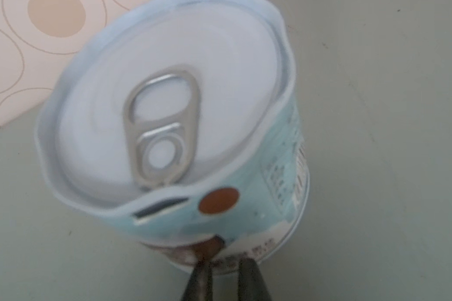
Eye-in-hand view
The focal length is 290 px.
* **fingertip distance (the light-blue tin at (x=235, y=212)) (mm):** 37
